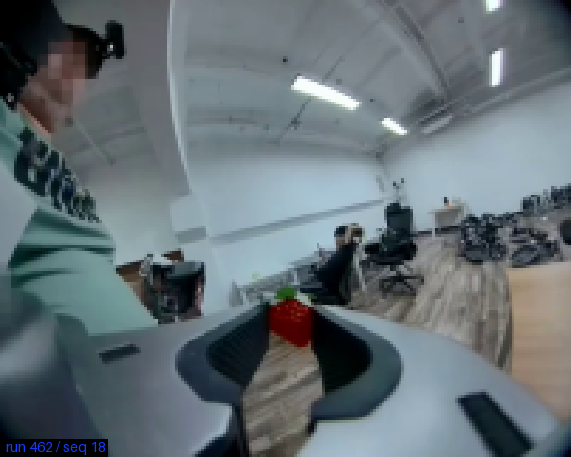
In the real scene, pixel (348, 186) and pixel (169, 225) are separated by 3.85 m, point to point.
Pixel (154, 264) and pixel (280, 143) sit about 3.19 m from each other.
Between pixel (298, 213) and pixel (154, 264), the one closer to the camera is pixel (154, 264).
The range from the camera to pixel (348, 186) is 3.67 m.
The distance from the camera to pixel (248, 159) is 2.64 m.
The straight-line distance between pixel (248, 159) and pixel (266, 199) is 0.81 m.
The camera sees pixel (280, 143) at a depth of 2.90 m.
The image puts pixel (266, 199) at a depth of 2.67 m.
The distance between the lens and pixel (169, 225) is 1.96 m.
